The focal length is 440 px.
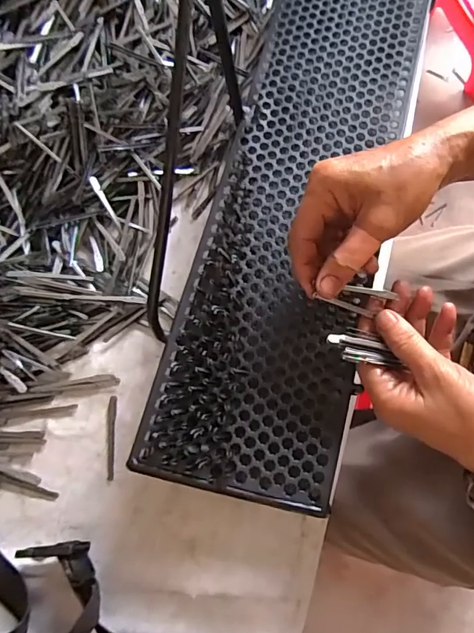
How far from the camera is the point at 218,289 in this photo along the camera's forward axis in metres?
0.35

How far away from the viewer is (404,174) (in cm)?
25.2

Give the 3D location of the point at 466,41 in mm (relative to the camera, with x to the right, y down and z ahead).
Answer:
(605, -720, 1009)

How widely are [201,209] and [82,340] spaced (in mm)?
160

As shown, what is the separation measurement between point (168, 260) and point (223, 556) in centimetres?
25.7

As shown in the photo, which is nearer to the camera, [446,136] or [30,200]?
[446,136]

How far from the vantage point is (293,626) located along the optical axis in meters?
0.35

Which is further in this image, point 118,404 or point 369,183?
point 118,404

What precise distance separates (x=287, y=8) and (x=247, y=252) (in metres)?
0.25

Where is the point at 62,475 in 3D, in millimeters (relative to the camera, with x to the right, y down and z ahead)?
(-134, 128, 415)

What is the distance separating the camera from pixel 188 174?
1.469 feet

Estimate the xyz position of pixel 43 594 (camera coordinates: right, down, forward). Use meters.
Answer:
(-0.137, 0.209, 0.393)

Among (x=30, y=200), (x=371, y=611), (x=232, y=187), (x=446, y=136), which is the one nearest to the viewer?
(x=446, y=136)

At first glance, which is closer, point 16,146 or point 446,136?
point 446,136

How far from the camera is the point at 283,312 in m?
0.34

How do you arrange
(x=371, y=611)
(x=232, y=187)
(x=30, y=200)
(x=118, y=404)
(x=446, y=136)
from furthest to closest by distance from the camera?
(x=371, y=611), (x=30, y=200), (x=118, y=404), (x=232, y=187), (x=446, y=136)

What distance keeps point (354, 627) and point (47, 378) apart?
824mm

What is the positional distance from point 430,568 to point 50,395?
0.37 metres

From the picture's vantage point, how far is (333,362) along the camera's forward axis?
32.3 cm

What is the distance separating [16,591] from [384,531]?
0.992ft

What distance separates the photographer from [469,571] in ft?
1.21

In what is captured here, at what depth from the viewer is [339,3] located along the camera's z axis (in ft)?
1.29

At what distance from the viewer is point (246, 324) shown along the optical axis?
13.53 inches
